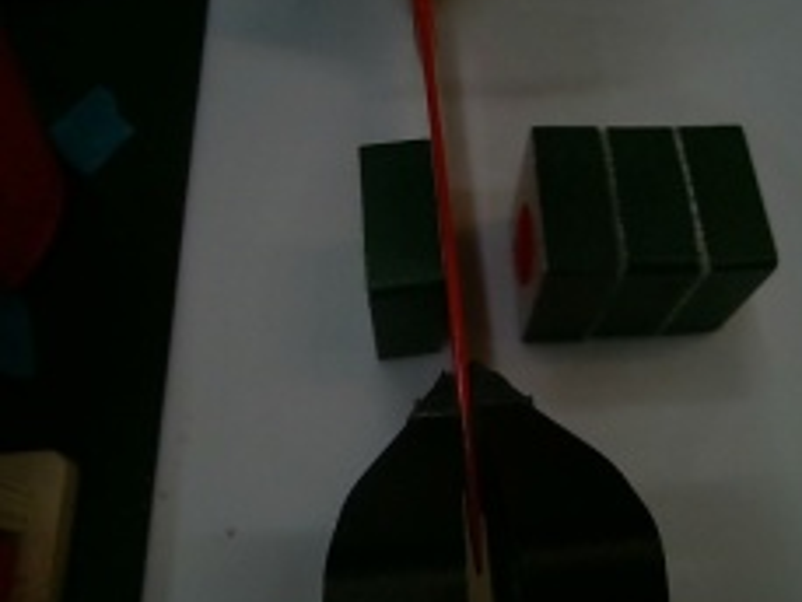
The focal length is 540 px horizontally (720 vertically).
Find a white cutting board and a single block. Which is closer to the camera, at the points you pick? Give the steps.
White cutting board: pixel (281, 71), depth ≈ 21.4 cm
Single block: pixel (415, 246), depth ≈ 14.6 cm
Comparison: 14.6 < 21.4
Answer: single block
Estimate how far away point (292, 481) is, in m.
0.17
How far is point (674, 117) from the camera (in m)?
0.21
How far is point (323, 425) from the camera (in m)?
0.17
